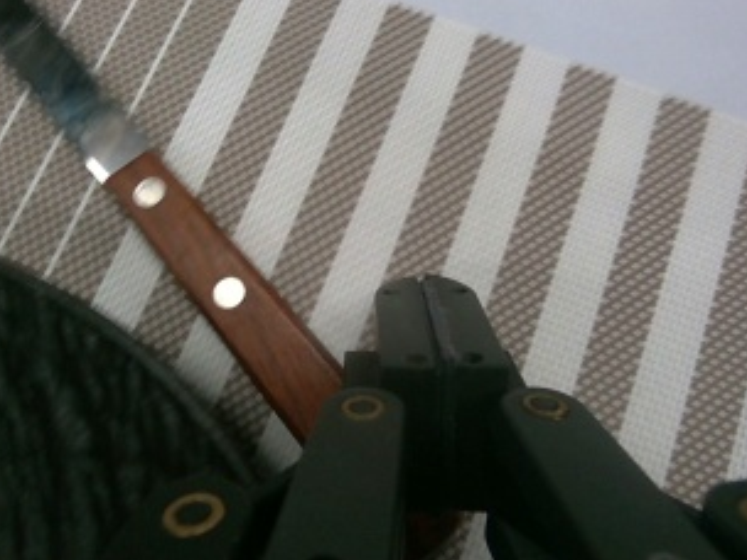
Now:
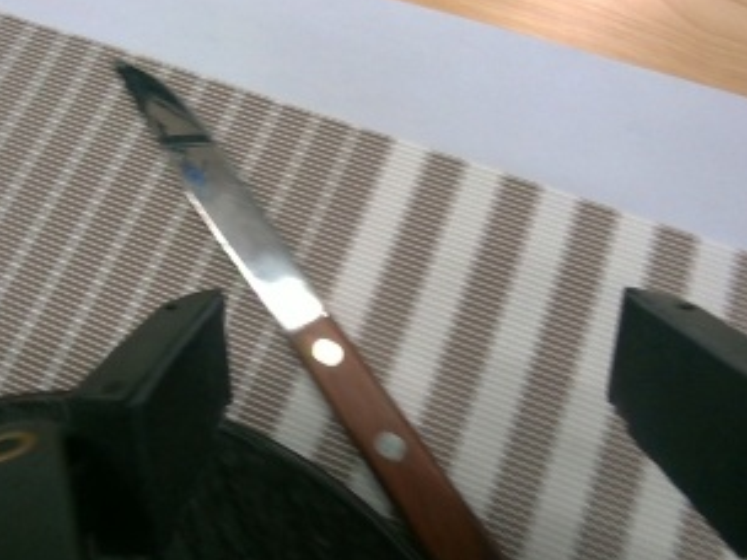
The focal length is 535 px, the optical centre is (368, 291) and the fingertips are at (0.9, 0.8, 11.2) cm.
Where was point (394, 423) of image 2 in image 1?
[234, 266]
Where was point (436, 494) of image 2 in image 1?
[281, 339]
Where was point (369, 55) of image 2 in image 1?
out of view
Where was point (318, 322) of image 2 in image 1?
[138, 161]
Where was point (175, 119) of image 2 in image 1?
out of view
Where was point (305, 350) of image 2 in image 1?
[125, 193]
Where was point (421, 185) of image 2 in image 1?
[290, 12]
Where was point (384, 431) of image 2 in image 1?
[221, 276]
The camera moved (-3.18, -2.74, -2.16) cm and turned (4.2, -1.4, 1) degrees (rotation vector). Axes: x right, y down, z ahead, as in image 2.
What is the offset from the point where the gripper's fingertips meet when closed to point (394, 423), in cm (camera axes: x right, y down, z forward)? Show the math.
Same point in image 1: (234, 266)
Lens distortion: small
Corrected for the turn = (234, 266) rotated by (-4.2, 1.4, -1) degrees = (248, 307)
Disparity in x = 248 - 394 = -146 px
Pixels from centre = 248 - 368 = -120 px
Depth = (focal length * move right - pixels from centre * move ahead) / disparity = (535 * (-3.18) - (-120) * (-2.16)) / (-146) = (-1701.3 - 259.2) / (-146) = -1960.5 / (-146) = 13.4 cm
Right of the camera = (x - centre x) * depth / focal length = (394 - 368) * 13.4 / 535 = 0.7 cm
Down from the camera = (y - centre y) * depth / focal length = (423 - 291) * 13.4 / 535 = 3.3 cm
From the fingertips = (right, down, depth) - fingertips = (0.7, 3.3, 13.4) - (0.9, 0.8, 11.2) = (-0.2, 2.5, 2.2) cm
Is that point where the fingertips would close? no
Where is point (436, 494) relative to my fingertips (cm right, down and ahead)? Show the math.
Same point in image 1: (281, 339)
Lens distortion: small
Corrected for the turn = (281, 339) rotated by (-4.2, 1.4, -1) degrees = (295, 380)
Disparity in x = 295 - 436 = -141 px
Pixels from centre = 295 - 368 = -73 px
Depth = (focal length * move right - pixels from centre * move ahead) / disparity = (535 * (-3.18) - (-73) * (-2.16)) / (-141) = (-1701.3 - 157.68) / (-141) = -1858.98 / (-141) = 13.2 cm
Right of the camera = (x - centre x) * depth / focal length = (436 - 368) * 13.2 / 535 = 1.7 cm
Down from the camera = (y - centre y) * depth / focal length = (494 - 291) * 13.2 / 535 = 5.0 cm
From the fingertips = (right, down, depth) - fingertips = (1.7, 5.0, 13.2) - (0.9, 0.8, 11.2) = (0.8, 4.2, 2.0) cm
Is that point where the fingertips would close? no
